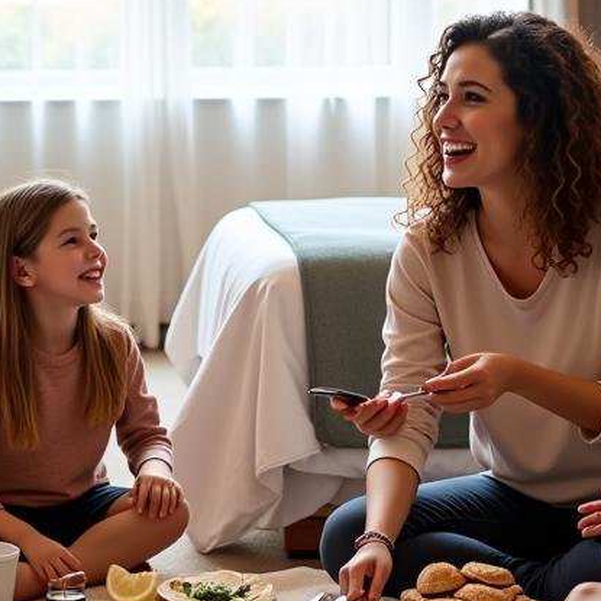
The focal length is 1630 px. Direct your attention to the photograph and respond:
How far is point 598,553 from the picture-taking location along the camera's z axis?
7.95 feet

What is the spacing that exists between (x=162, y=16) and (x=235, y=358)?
294cm

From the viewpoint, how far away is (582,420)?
2.39m

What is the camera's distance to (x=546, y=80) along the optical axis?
2.48 metres

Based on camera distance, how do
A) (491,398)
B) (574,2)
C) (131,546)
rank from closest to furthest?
(491,398)
(131,546)
(574,2)

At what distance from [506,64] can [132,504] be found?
98 cm

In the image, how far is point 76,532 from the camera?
283cm

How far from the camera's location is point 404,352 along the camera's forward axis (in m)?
2.61

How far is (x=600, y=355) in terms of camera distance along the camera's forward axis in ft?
8.21

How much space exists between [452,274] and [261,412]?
22.9 inches

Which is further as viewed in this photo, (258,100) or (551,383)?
(258,100)

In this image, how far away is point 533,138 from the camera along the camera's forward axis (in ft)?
8.13

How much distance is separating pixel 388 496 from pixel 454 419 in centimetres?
66

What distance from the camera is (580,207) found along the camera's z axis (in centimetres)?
246

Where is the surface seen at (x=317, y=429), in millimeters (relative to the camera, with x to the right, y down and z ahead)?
(32, 241, 3048)

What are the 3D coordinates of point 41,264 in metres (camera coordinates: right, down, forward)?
(-0.44, -0.06, 2.74)

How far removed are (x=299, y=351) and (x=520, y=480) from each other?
0.63 m

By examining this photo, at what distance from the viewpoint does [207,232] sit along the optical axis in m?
6.01

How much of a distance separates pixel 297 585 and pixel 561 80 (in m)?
0.92

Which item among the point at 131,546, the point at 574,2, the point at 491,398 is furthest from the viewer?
the point at 574,2

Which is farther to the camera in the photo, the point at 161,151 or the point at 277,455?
the point at 161,151

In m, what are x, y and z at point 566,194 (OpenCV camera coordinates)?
(0.40, -0.16, 2.46)
